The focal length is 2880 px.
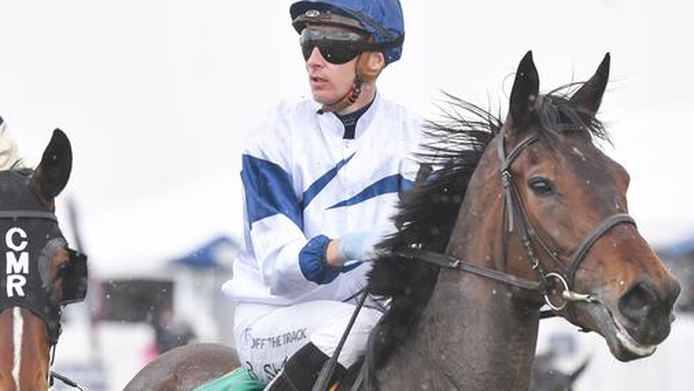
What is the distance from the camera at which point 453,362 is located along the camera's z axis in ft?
32.1

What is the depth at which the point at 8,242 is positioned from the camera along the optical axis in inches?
369

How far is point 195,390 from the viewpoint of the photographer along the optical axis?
12008mm

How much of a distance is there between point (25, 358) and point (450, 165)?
1.90 meters

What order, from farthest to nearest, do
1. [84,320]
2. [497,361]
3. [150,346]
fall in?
[84,320], [150,346], [497,361]

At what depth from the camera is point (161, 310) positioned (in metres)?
49.6

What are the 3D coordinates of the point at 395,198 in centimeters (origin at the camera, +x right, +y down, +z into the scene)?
(19, 1, 1096)

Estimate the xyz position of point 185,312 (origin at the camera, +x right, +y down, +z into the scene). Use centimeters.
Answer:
(-268, 194, 4794)

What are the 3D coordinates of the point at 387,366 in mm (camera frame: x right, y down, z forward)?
(143, 606, 10186)

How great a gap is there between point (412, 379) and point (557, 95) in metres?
1.11

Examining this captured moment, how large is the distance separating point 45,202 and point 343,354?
1214 millimetres

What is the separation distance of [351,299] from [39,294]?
196 centimetres

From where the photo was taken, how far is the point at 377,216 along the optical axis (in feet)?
36.0

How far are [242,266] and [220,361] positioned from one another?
5.34 feet

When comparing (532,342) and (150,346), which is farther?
(150,346)

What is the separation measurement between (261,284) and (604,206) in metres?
2.38

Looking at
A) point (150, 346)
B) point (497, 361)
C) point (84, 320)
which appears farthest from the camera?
point (84, 320)

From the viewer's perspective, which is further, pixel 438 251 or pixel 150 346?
pixel 150 346

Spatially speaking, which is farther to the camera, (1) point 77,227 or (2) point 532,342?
(1) point 77,227

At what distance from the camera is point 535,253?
30.7ft

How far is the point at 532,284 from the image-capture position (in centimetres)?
939

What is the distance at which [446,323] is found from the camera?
989 centimetres

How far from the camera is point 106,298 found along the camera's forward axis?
52.5 meters
